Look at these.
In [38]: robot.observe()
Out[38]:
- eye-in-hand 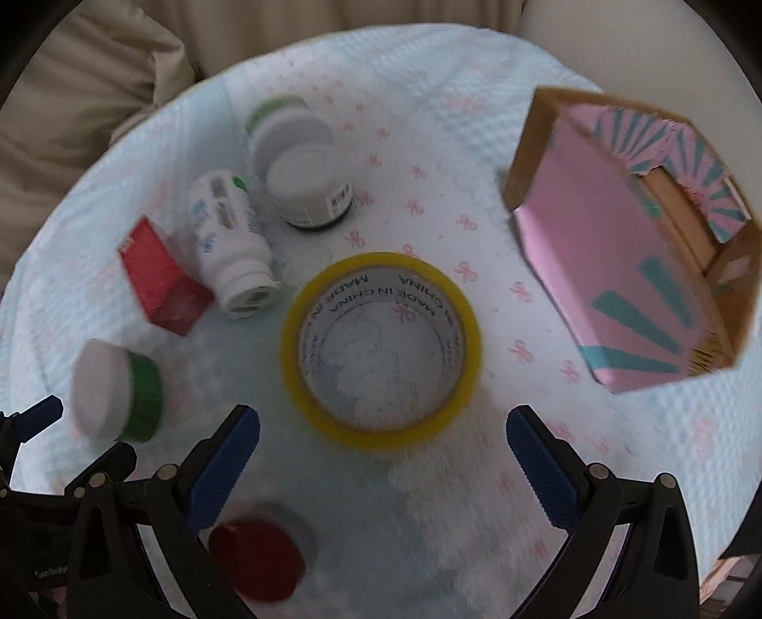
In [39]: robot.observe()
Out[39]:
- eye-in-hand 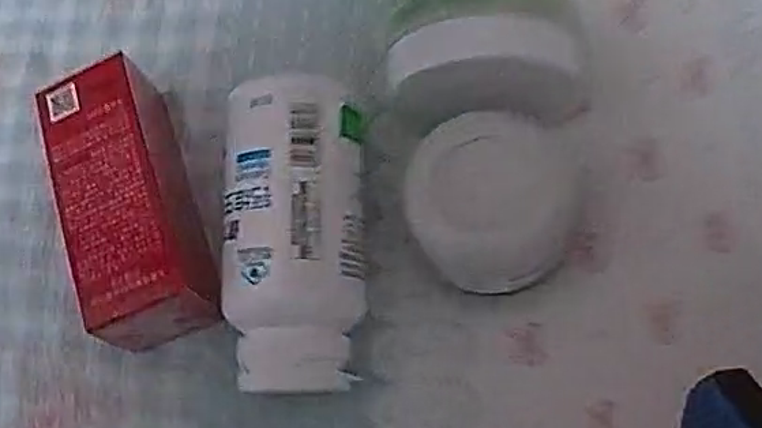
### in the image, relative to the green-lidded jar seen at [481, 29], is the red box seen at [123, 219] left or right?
left

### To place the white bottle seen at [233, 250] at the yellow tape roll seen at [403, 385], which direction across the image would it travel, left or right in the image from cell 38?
right

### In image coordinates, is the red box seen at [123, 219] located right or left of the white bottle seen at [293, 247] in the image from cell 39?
left

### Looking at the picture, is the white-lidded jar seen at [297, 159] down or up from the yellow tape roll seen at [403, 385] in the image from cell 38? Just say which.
up

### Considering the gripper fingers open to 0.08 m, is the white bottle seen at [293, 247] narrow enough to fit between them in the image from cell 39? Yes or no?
yes

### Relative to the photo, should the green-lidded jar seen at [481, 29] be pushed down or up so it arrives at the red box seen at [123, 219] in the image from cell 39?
down

